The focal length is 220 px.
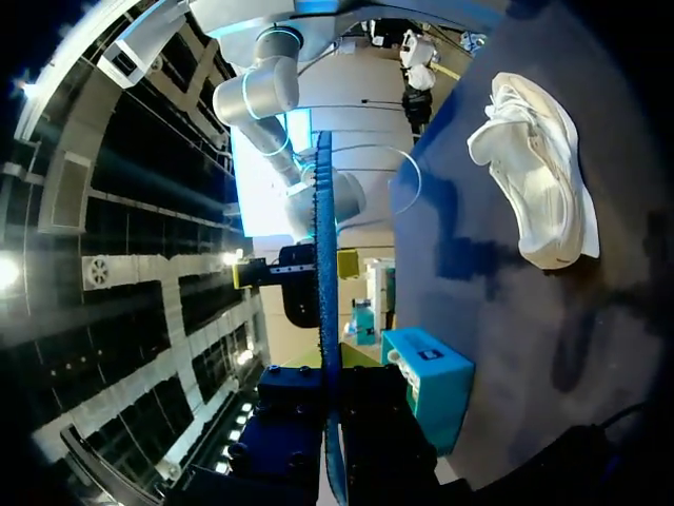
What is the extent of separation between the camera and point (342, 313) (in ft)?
8.37

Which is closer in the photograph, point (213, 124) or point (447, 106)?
point (447, 106)

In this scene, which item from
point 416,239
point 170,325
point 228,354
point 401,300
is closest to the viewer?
point 416,239

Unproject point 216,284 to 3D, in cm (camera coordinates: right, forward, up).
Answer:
(-300.6, 506.7, -65.9)

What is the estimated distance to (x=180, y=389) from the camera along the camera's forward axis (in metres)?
3.30

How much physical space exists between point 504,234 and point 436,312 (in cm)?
35.2

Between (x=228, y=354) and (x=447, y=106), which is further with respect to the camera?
(x=228, y=354)

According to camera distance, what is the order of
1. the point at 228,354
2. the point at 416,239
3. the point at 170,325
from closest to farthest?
the point at 416,239 < the point at 170,325 < the point at 228,354

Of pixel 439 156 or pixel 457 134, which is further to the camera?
pixel 439 156

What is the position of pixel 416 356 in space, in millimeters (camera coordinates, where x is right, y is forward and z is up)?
(200, 482, -241)

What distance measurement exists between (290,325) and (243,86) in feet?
8.37

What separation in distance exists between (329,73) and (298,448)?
9.446 feet

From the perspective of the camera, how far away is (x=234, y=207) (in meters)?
5.56

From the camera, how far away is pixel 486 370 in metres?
0.34

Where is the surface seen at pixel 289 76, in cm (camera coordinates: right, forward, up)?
(-9.6, 34.3, 37.9)

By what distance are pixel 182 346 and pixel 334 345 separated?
5.23 m

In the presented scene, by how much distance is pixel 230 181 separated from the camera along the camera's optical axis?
545.8 centimetres

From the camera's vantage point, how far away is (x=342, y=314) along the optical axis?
255.3 cm

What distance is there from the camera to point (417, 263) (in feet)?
2.47

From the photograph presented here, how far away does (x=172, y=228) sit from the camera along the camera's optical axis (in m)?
3.69

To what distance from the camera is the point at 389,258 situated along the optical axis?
212.9cm

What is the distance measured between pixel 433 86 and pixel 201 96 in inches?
202.94

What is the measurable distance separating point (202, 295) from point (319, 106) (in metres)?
4.64
